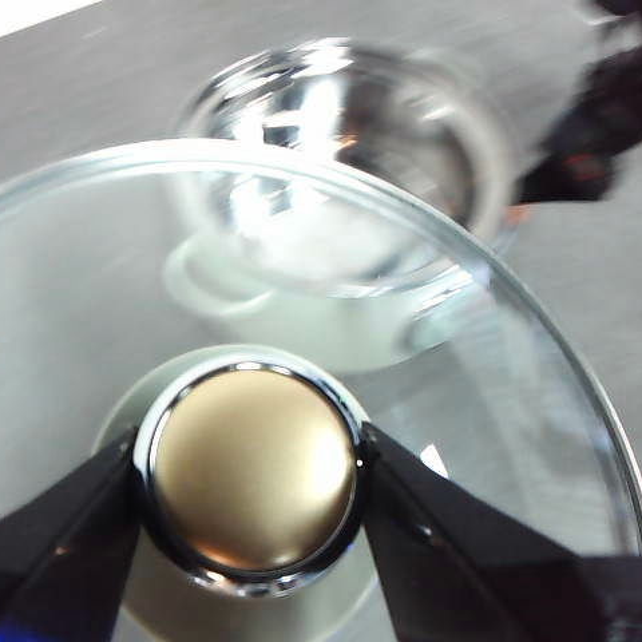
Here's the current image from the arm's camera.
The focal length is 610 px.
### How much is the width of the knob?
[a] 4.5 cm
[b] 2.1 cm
[a]

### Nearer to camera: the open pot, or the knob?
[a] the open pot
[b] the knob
[b]

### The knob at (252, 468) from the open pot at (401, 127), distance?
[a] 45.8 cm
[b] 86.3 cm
[a]

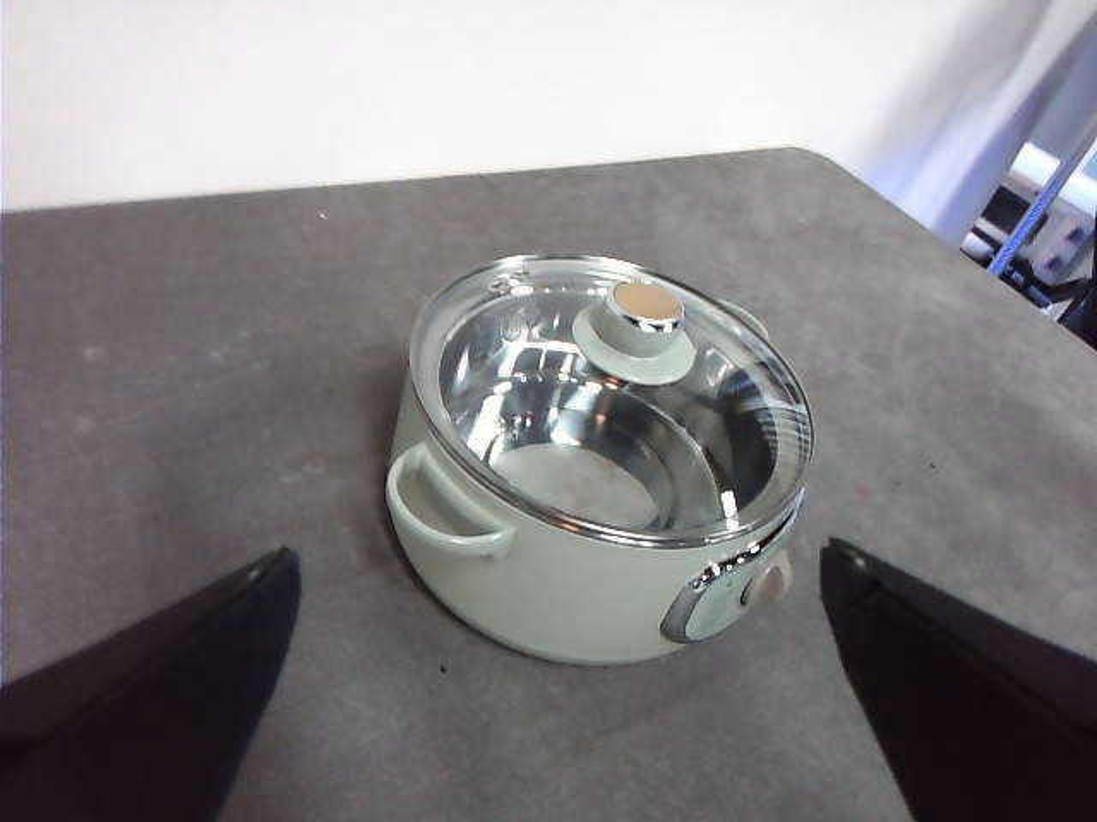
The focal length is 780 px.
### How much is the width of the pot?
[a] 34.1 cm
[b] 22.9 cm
[b]

